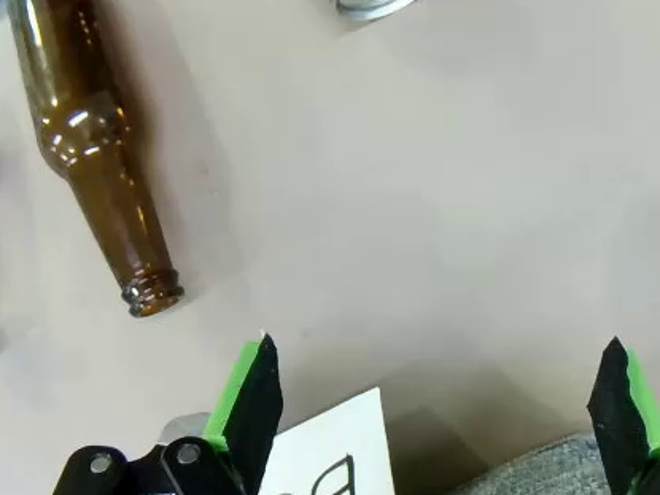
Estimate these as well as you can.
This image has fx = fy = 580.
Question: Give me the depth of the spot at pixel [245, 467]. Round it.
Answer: It's about 11 cm away.

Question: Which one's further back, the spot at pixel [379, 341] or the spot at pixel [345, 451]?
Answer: I think the spot at pixel [379, 341].

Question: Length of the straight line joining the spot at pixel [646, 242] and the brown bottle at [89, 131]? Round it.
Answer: Close to 24 cm.

